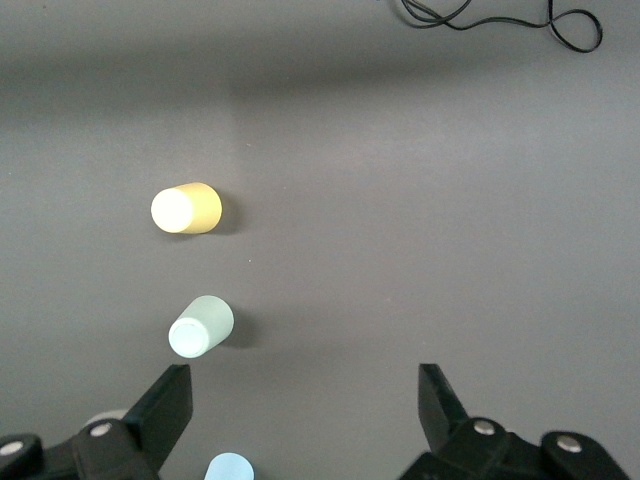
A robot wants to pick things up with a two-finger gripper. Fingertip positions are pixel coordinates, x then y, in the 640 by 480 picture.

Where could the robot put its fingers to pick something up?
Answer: [[177, 309], [220, 350]]

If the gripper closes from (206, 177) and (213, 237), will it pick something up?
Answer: No

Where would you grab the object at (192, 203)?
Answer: [[182, 179], [190, 240]]

